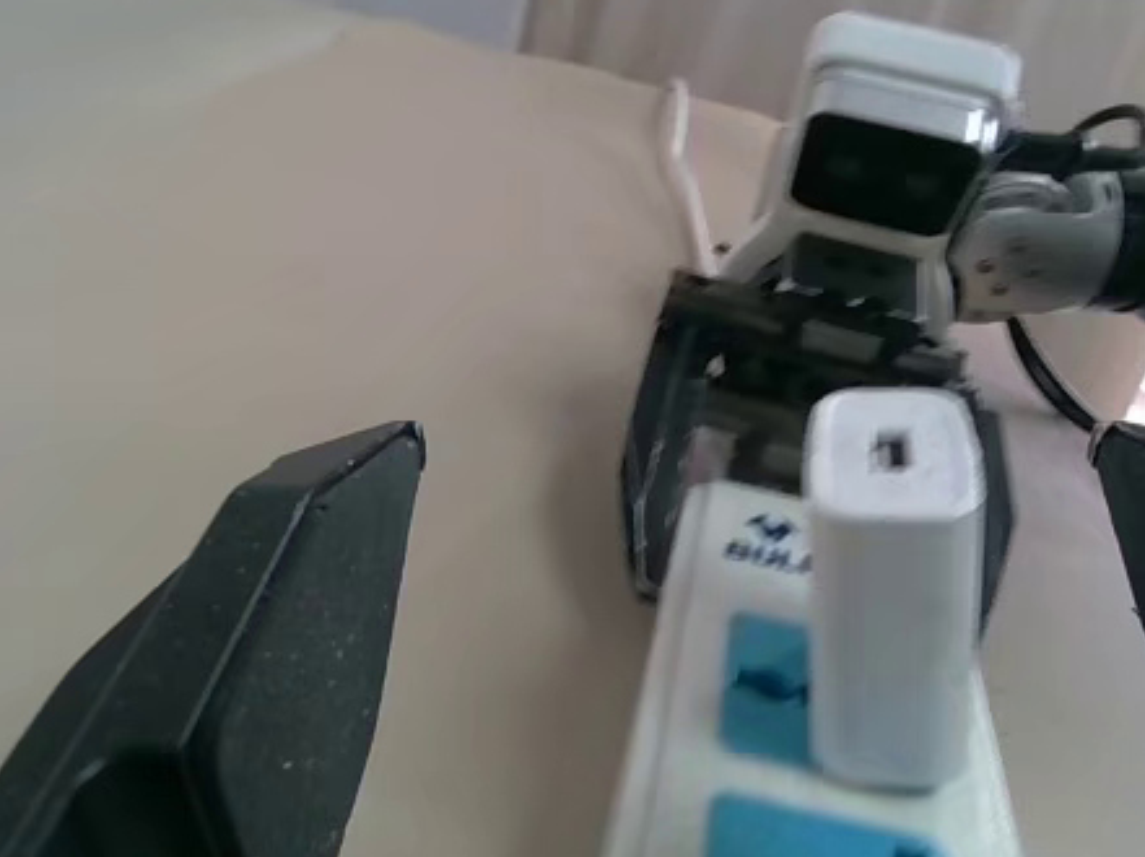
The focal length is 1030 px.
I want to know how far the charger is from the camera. I'd say 14.6 cm.
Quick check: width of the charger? 2.4 cm
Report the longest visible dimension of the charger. Looks like 6.3 cm.
